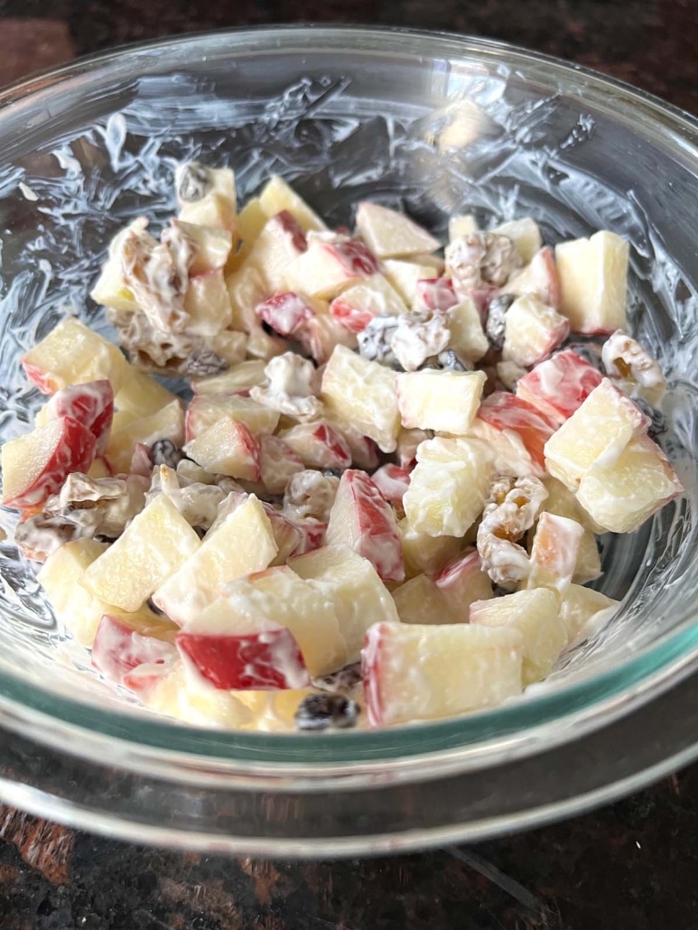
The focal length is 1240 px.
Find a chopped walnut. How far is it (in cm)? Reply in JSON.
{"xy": [509, 527], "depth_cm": 24.0}
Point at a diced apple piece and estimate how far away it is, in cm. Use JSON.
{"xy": [437, 671], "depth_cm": 20.0}
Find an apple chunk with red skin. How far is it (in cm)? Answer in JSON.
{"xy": [242, 651], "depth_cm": 19.5}
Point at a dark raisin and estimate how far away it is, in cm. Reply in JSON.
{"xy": [326, 712], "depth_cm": 19.9}
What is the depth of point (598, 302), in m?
0.275
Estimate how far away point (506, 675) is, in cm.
20.1
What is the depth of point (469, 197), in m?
0.315
